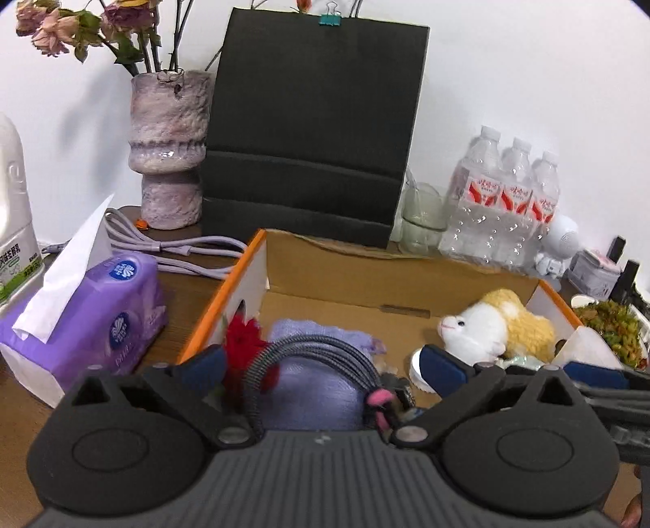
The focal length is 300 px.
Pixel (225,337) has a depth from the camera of 190 mm.
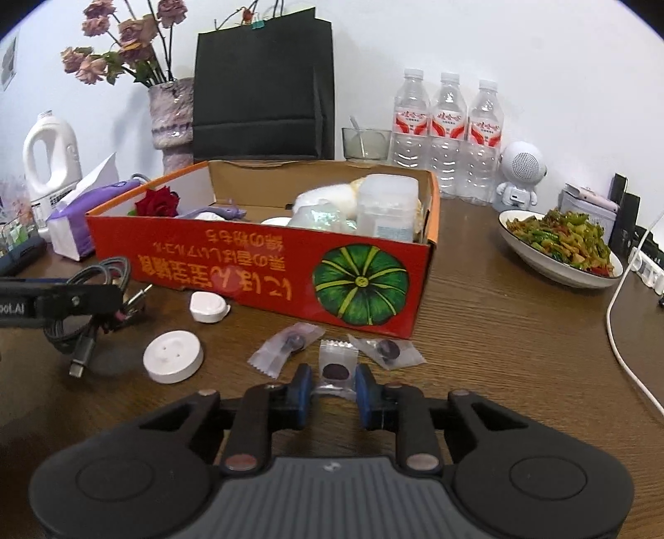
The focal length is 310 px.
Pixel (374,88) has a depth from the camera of 465 mm.
